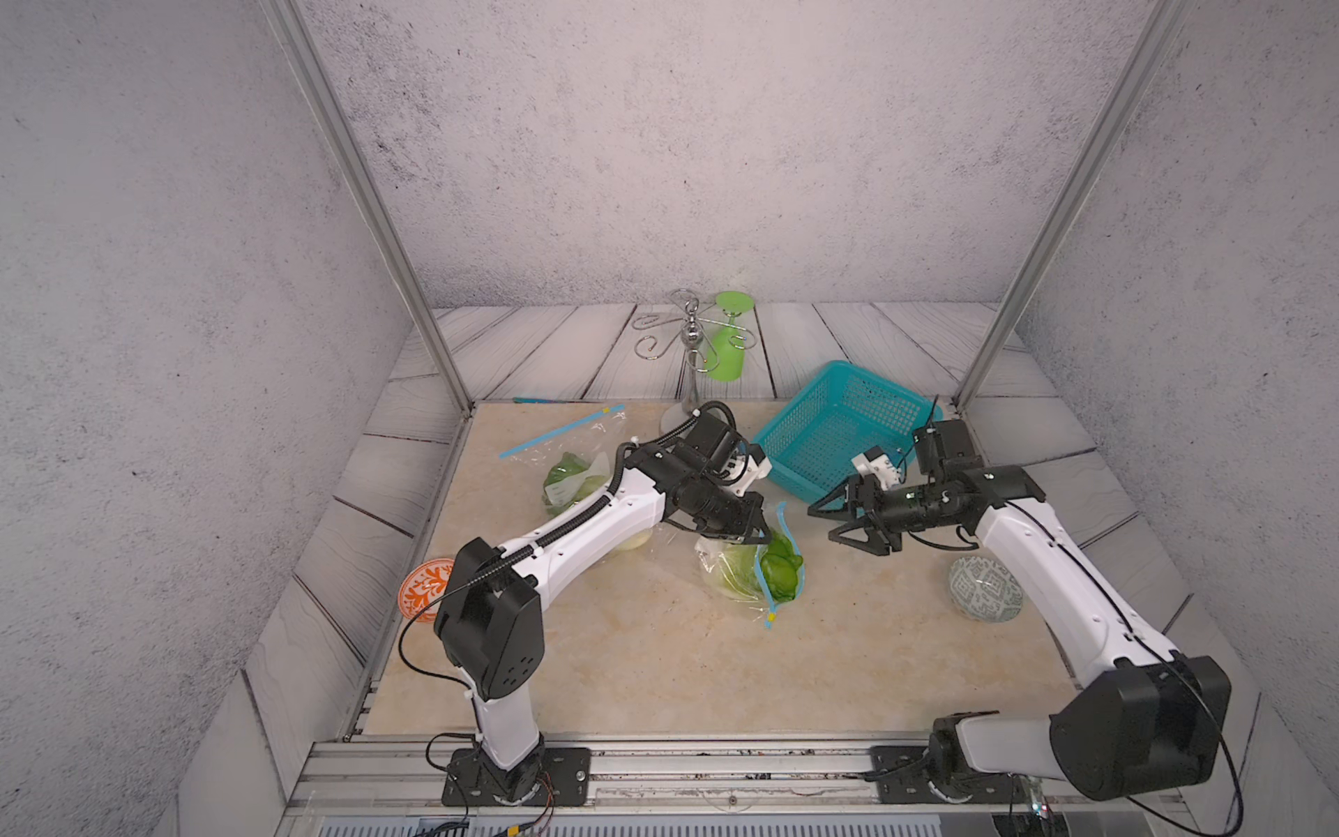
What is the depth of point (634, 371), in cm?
121.9
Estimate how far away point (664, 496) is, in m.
0.579
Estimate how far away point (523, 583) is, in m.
0.463
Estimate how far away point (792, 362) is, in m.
1.198
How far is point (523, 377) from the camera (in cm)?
122.4
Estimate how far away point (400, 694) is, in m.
0.830
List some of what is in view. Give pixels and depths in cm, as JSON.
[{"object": "green plastic cup", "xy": [728, 353], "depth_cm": 109.3}]
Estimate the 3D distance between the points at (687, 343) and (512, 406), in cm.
49.8
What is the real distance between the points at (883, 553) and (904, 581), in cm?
27.1
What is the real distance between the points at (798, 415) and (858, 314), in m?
0.245
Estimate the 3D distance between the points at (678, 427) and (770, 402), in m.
0.621
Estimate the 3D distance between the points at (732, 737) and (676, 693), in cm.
10.4
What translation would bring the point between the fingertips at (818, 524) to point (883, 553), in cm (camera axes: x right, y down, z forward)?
7.9, 3.3, -4.2
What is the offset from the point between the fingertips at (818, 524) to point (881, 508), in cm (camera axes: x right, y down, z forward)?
6.2, -3.3, -8.0
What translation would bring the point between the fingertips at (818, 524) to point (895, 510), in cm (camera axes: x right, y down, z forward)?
7.6, -3.1, -8.9
